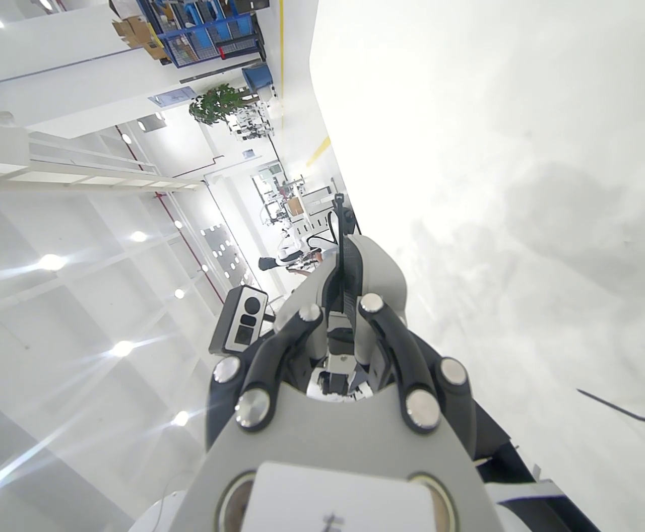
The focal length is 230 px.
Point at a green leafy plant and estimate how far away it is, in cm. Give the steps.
Pixel: (211, 108)
Endpoints: (194, 117), (239, 91)
Span in pixels = sqrt((239 - 194)^2 + (117 - 91)^2) = 52 px
Actual span ≈ 111.7 cm
Distance from the camera = focal length * actual span / span in pixels = 230 * 111.7 / 52 = 494.1 cm
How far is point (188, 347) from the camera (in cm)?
479.1
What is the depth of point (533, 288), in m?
0.162
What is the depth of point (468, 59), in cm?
14.9
